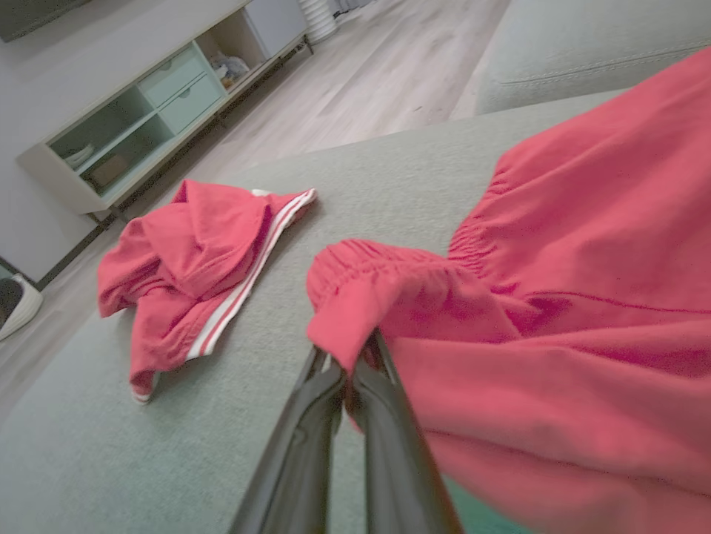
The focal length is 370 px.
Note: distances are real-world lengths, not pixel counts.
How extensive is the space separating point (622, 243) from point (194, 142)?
274.4cm

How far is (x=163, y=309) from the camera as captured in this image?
248 mm

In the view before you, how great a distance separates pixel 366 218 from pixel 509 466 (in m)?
0.198

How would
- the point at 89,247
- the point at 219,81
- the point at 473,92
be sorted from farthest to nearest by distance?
the point at 219,81, the point at 89,247, the point at 473,92

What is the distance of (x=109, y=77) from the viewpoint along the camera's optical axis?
196.0cm

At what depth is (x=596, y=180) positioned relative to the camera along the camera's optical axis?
5.84 inches

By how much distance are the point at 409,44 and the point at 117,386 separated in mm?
2128

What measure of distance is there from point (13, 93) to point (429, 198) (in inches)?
89.00

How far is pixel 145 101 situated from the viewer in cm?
184.4

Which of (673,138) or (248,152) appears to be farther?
(248,152)

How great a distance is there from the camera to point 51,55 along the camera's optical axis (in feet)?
5.738

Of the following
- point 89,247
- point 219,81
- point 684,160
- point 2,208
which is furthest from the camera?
point 219,81

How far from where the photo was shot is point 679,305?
0.120 m

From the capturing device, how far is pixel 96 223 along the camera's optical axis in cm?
193.0

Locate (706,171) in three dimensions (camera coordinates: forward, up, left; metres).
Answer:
(0.123, 0.032, -0.117)

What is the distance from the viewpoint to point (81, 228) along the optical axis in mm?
1872

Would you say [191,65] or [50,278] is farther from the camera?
[191,65]

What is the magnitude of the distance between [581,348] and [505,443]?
0.044 m

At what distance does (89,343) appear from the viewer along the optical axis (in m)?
0.351

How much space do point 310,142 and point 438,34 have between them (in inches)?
35.12

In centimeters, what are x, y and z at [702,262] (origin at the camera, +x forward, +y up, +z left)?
(11.9, 0.1, -11.3)

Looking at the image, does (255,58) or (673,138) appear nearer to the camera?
(673,138)

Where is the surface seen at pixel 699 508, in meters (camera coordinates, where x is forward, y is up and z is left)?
(0.088, -0.062, -0.090)
